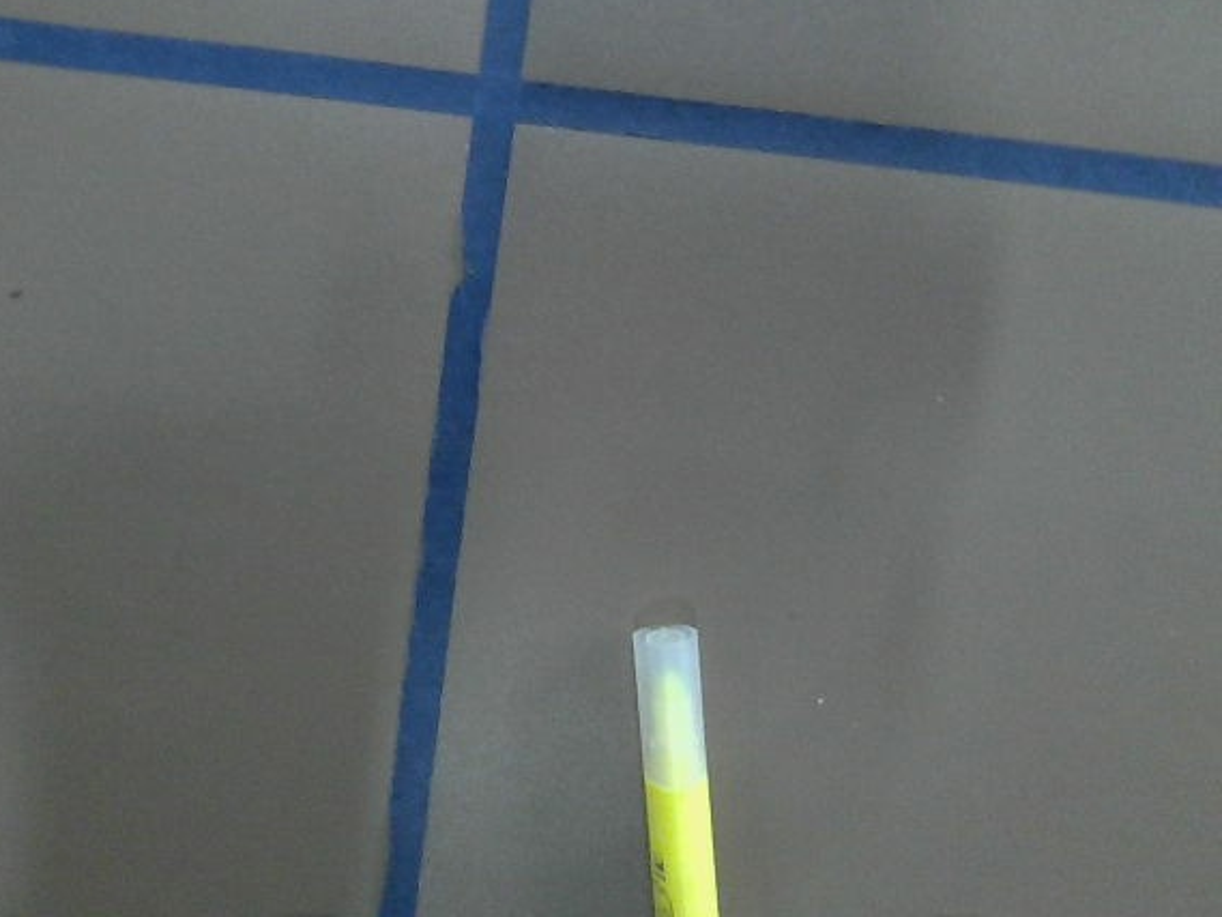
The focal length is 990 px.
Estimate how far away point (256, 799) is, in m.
0.252
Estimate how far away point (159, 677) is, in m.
0.250
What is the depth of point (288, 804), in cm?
25.2
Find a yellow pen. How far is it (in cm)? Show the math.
Position in the image: (666, 649)
Endpoints: (645, 774), (705, 769)
Apparent size = √((705 - 645)² + (774 - 769)²) = 60 px
Real size ≈ 1.5 cm
Depth = focal length · real size / apparent size = 990 · 1.5 / 60 = 24.8 cm
